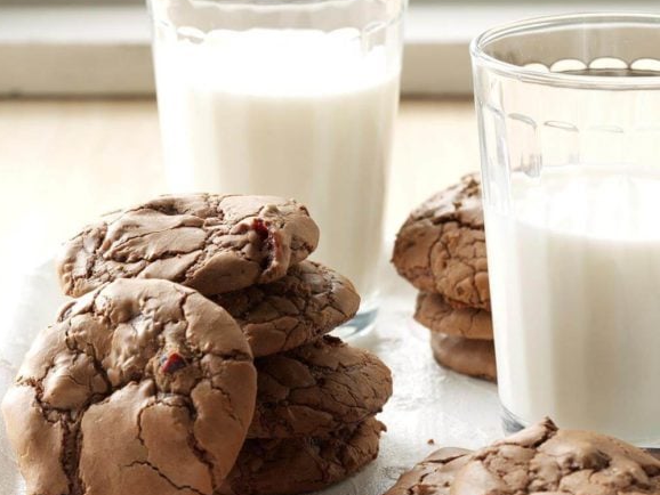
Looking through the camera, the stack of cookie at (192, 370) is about 22 inches away.
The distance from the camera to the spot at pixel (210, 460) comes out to 21 inches.
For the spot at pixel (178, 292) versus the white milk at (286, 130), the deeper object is the white milk at (286, 130).
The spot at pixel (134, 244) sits 23 inches from the camera.
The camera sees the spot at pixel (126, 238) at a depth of 23 inches.
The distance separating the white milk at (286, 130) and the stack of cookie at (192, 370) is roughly 6 inches.
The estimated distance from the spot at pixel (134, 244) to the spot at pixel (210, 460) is 3 inches.
